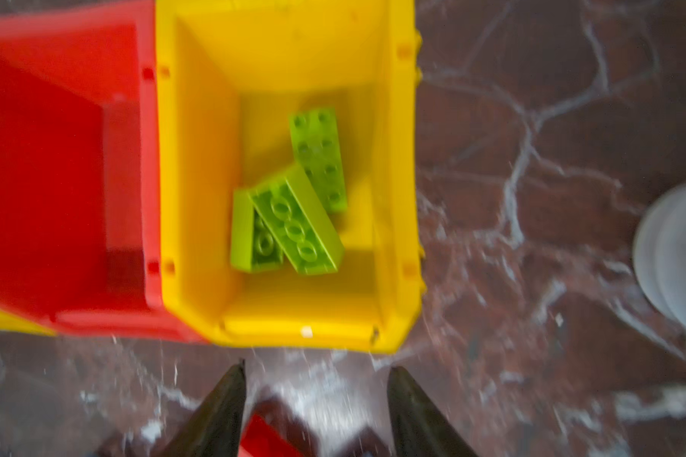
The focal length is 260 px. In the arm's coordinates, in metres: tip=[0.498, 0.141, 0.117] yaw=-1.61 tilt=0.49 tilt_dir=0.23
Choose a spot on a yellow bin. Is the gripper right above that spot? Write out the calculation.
Yellow bin: pixel (194, 158)
Going straight down, the gripper lands at: (328, 322)
Offset right in the image ≈ -0.068 m
Offset up in the image ≈ 0.085 m
Image right, in the arm's axes = (cos(yaw), sin(yaw)) = (cos(-1.61), sin(-1.61)) = (-0.039, -0.999)
Image up, in the arm's axes = (-sin(yaw), cos(yaw)) = (0.999, -0.039)
Move = offset right × image right + offset up × image up = -0.068 × (-0.039, -0.999) + 0.085 × (0.999, -0.039) = (0.088, 0.065) m
New position = tip + move = (0.498, 0.141) + (0.088, 0.065) = (0.586, 0.206) m
Length of the move = √(0.088² + 0.065²) = 0.109 m
Lined up (within 0.02 m)? 0.109 ≥ 0.02, so no
